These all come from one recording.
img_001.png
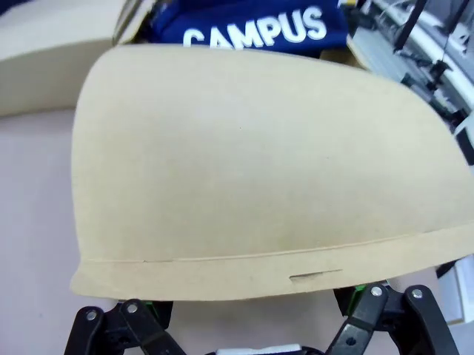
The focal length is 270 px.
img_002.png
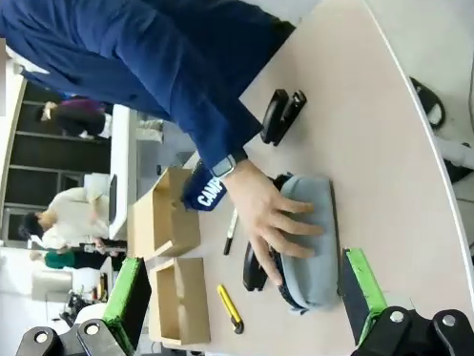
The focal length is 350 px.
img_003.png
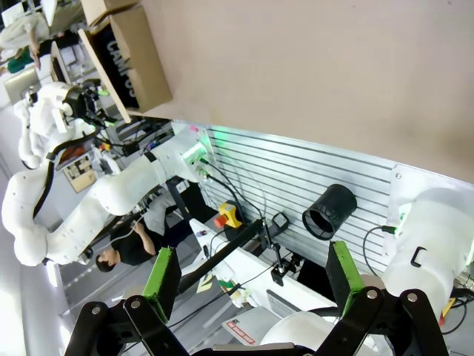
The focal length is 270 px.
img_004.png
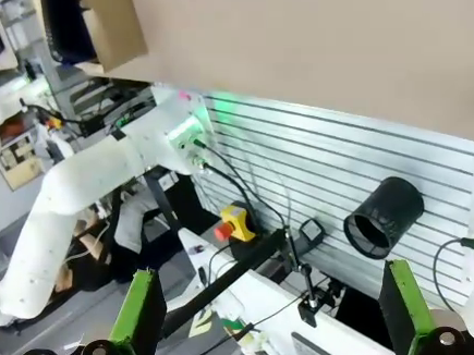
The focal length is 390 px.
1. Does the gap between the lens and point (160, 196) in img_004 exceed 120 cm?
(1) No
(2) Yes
2
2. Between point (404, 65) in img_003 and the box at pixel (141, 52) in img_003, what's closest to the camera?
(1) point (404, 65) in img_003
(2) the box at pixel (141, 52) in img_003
1
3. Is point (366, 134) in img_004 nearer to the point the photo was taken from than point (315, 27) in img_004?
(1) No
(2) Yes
1
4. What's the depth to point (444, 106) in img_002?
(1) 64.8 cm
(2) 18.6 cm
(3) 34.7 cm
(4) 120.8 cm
4
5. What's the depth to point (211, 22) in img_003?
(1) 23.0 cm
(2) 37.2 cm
2
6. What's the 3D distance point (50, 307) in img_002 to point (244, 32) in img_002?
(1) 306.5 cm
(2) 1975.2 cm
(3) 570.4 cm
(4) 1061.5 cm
3
